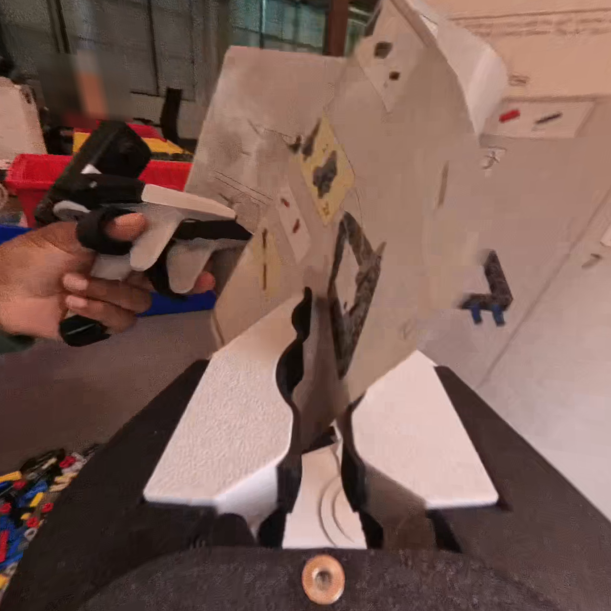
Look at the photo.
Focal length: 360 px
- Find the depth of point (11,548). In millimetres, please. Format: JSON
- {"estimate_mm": 276}
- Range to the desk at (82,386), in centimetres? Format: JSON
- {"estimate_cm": 44.2}
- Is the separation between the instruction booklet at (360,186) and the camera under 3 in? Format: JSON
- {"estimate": false}
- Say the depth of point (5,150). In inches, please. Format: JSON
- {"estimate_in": 39.5}
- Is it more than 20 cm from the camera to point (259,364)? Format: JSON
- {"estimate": false}
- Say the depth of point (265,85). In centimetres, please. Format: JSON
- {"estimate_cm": 28.9}
